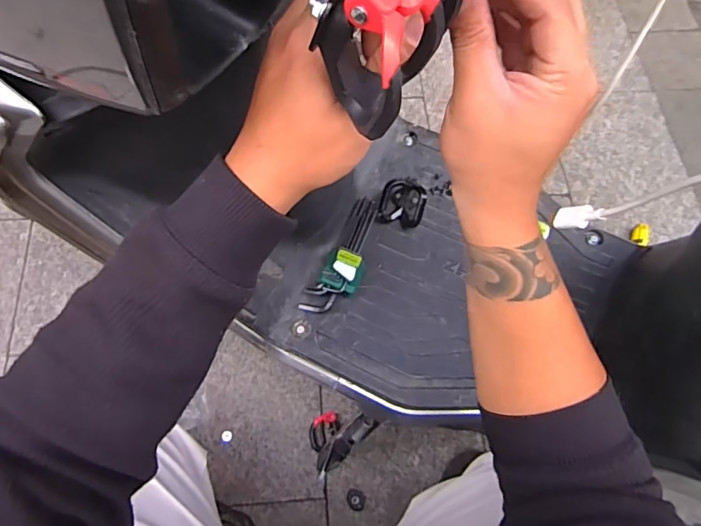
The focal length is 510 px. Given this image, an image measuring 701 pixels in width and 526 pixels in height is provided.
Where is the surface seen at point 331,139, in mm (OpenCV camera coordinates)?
(-11, -69, 286)

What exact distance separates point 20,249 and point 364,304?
32.15 inches

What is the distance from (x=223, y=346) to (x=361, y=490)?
0.380m

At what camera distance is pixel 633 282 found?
0.659 m

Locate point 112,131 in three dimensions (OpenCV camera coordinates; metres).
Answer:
(-0.221, -0.122, 0.470)

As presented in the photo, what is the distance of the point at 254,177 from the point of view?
1.000 ft

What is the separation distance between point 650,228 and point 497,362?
1.016m

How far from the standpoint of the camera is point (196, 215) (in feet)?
1.026

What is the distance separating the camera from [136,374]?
319 mm

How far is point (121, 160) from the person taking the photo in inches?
19.53

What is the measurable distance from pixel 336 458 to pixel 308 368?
0.243 m

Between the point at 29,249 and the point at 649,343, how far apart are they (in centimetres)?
113.3

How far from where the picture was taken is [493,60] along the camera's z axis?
282 mm

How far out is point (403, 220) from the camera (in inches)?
28.81

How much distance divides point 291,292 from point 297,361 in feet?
0.301

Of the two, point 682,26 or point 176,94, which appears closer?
point 176,94

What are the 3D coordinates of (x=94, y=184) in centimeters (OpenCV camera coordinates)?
(-25.4, -7.8, 50.2)

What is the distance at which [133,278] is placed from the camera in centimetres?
31.0

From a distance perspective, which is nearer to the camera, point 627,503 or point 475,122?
point 475,122

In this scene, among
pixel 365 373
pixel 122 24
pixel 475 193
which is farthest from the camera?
pixel 365 373

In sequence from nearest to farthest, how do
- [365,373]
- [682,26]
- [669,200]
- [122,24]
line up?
[122,24]
[365,373]
[669,200]
[682,26]

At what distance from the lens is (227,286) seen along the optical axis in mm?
319

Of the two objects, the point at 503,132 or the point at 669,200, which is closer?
the point at 503,132
